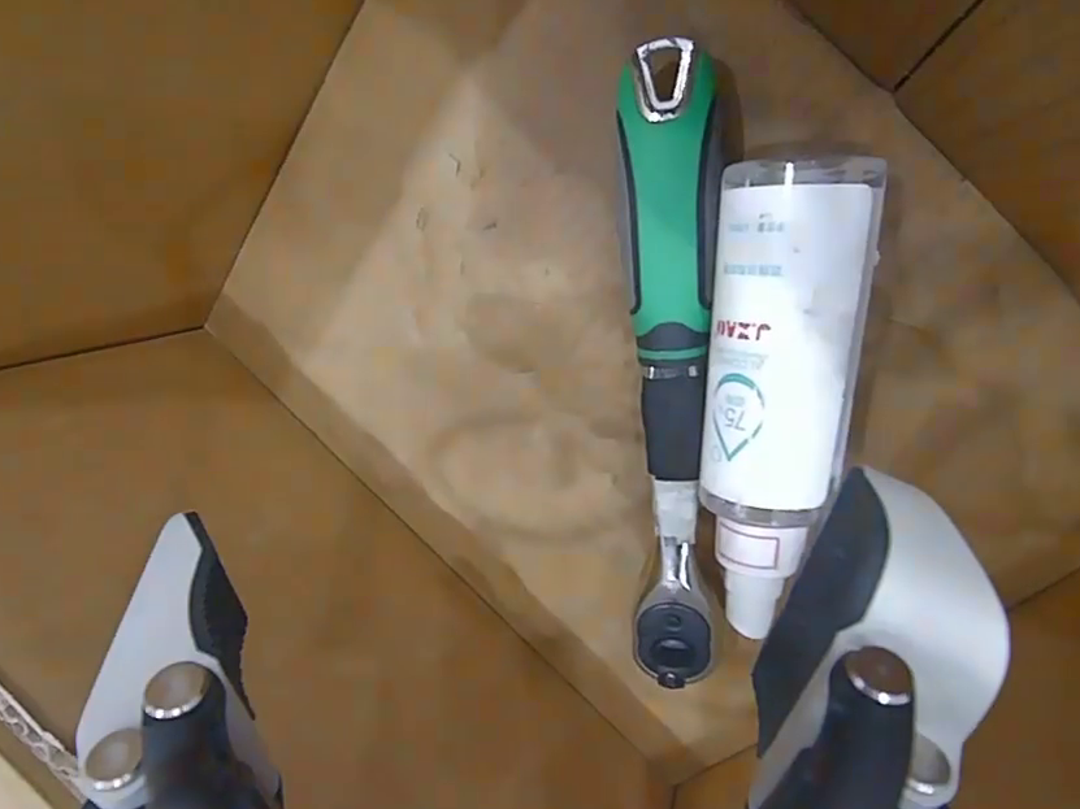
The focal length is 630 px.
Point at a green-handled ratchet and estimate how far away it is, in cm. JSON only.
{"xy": [667, 259], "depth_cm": 18.1}
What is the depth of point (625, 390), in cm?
22.1
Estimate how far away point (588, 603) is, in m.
0.254
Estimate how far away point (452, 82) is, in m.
0.205
